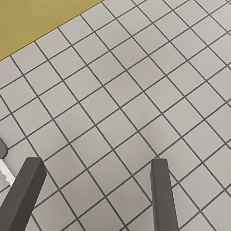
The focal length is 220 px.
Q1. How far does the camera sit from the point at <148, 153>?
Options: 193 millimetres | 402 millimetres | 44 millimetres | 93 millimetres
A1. 193 millimetres

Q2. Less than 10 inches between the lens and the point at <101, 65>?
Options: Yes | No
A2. Yes

